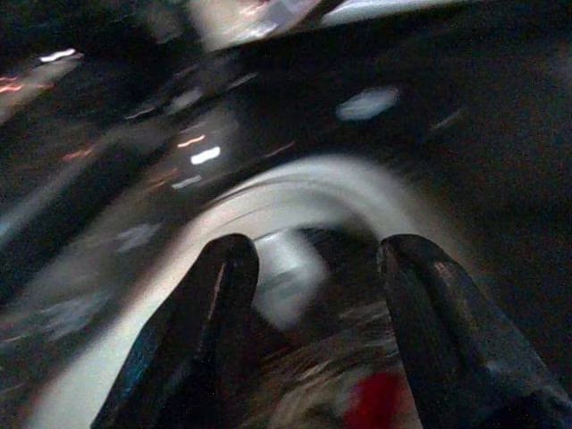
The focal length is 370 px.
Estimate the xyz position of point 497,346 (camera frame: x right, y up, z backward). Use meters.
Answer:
(0.035, -0.022, -0.060)

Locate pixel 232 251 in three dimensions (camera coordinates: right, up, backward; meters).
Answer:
(-0.013, -0.009, -0.086)

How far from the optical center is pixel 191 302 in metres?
0.071

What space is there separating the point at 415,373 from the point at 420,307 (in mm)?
16

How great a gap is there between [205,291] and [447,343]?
0.046 metres

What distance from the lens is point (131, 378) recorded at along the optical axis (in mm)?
60

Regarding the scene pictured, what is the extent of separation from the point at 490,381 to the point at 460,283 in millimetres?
20

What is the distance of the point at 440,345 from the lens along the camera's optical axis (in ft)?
0.214

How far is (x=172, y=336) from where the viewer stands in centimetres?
6.5

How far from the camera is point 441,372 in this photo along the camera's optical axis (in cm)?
6.5

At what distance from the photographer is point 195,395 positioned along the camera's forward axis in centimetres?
6.2

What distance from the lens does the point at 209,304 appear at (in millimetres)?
70

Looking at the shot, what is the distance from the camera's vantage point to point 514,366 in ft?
0.190

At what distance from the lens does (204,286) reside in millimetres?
74

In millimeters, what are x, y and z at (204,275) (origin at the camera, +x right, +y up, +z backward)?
(-18, -13, -78)

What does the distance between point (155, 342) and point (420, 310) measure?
5.1 centimetres

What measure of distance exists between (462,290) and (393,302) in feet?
0.087
